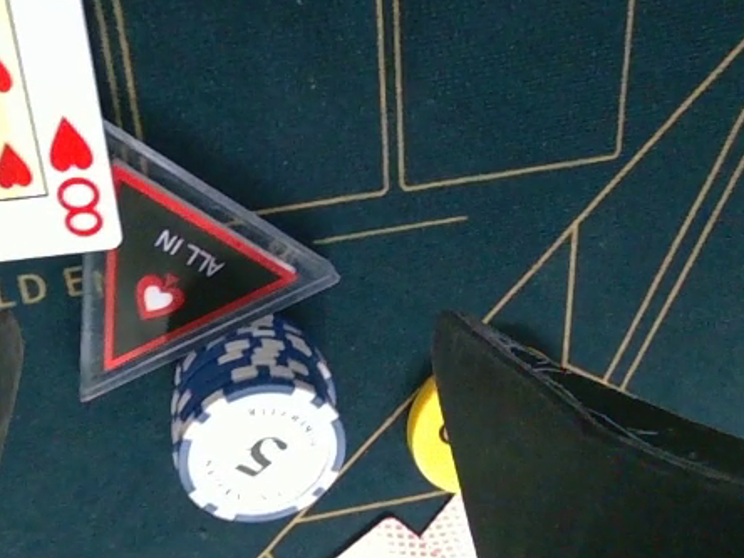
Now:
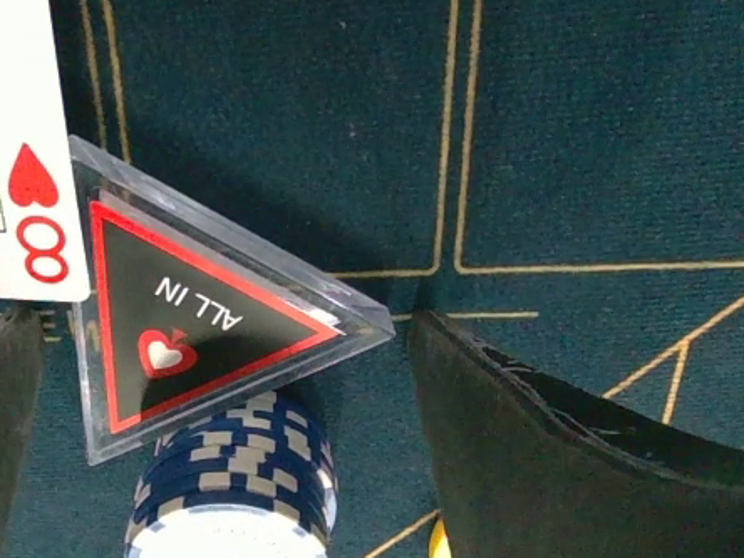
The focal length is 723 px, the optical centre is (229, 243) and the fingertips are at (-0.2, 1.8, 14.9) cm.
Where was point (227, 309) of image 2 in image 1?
[212, 257]
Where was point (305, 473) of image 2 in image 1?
[310, 363]
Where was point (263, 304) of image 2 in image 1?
[240, 252]
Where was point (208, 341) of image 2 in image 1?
[194, 286]
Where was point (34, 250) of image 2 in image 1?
[72, 208]
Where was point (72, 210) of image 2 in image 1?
[105, 169]
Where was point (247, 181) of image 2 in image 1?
[235, 134]
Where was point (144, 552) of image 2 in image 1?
[194, 443]
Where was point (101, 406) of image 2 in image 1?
[99, 348]
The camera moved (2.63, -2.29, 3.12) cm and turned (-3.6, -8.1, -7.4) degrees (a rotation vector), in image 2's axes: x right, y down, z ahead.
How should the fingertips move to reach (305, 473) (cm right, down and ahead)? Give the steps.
Same point in image 1: (310, 363)
Lens distortion: small
Corrected for the turn = (310, 363) rotated by (3.6, 8.1, 7.4) degrees = (401, 335)
Parallax in y = 335 - 473 = -138 px
Pixels from centre = 335 - 243 = 92 px
Depth = (focal length * move down - pixels from centre * move ahead) / parallax = (723 * (-2.29) - 92 * 3.12) / (-138) = (-1655.67 - 287.04) / (-138) = -1942.71 / (-138) = 14.1 cm
Right of the camera = (x - centre x) * depth / focal length = (305 - 229) * 14.1 / 723 = 1.5 cm
Down from the camera = (y - centre y) * depth / focal length = (473 - 243) * 14.1 / 723 = 4.5 cm
Offset = (right, down, depth) - fingertips = (1.5, 4.5, 14.1) - (-0.2, 1.8, 14.9) = (1.7, 2.7, -0.8) cm
Between the fingers? maybe
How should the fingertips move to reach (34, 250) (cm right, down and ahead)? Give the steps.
Same point in image 1: (72, 208)
Lens distortion: small
Corrected for the turn = (72, 208) rotated by (3.6, 8.1, 7.4) degrees = (184, 150)
Parallax in x = 184 - 34 = 150 px
Pixels from centre = 184 - 229 = -45 px
Depth = (focal length * move right - pixels from centre * move ahead) / parallax = (723 * 2.63 - (-45) * 3.12) / 150 = (1901.49 - (-140.4)) / 150 = 2041.89 / 150 = 13.6 cm
Right of the camera = (x - centre x) * depth / focal length = (34 - 229) * 13.6 / 723 = -3.7 cm
Down from the camera = (y - centre y) * depth / focal length = (250 - 243) * 13.6 / 723 = 0.1 cm
Offset = (right, down, depth) - fingertips = (-3.7, 0.1, 13.6) - (-0.2, 1.8, 14.9) = (-3.5, -1.7, -1.3) cm
Between the fingers? no
